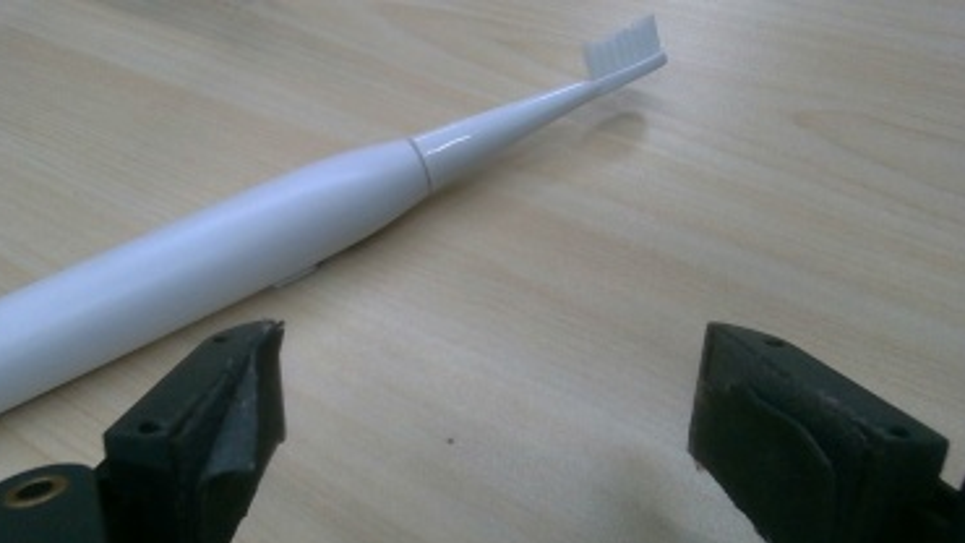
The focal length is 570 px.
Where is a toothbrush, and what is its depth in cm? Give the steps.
Pixel: (6, 351)
Edges: (246, 190), (286, 278)
Span in the image = √((286 − 246)² + (278 − 190)²) = 97 px
True span ≈ 2.5 cm
Distance from the camera = focal length × true span ÷ span in the image = 570 × 2.5 ÷ 97 = 14.7 cm
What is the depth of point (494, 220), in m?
0.162
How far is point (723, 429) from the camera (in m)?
0.087
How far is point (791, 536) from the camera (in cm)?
7.4
